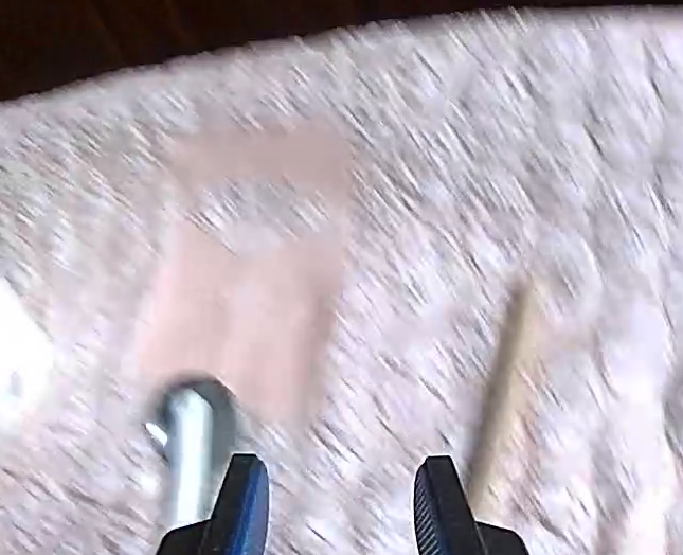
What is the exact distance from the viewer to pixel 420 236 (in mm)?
271

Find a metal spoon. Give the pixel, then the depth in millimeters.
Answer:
(192, 434), 251 millimeters

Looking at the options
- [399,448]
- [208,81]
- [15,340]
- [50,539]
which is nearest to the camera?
[399,448]

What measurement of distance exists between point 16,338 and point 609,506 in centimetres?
27.1

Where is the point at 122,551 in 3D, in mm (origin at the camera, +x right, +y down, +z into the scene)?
(-89, 110, 237)

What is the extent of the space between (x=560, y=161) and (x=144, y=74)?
0.753 feet

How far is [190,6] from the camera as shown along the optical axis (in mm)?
897

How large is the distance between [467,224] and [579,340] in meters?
0.07

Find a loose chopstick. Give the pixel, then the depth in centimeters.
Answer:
(500,393), 23.0 centimeters

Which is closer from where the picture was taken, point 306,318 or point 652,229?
point 652,229

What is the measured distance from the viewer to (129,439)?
0.27 meters

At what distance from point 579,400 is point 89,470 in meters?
0.21

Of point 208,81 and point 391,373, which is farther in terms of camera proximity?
point 208,81

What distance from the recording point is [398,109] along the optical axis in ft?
0.91

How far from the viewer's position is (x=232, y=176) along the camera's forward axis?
12.31 inches

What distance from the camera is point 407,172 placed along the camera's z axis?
0.907 ft

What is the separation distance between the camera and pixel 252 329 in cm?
27.9

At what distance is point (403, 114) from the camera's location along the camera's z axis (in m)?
0.28

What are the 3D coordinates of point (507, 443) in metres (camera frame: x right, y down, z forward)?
(0.058, 0.058, 0.218)
